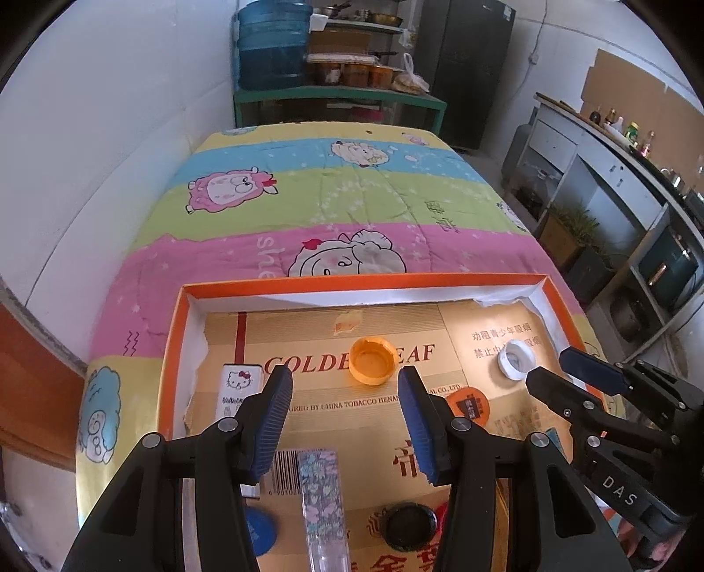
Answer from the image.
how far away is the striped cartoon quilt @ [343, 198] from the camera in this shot 289 mm
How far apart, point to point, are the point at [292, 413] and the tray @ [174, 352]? 79 mm
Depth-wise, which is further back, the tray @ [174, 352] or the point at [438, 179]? the point at [438, 179]
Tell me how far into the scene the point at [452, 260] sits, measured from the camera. 246 mm
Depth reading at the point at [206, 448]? 63 mm
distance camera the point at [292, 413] 146 mm
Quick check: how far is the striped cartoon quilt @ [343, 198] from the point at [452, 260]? 137 mm
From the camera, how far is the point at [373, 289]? 186 mm
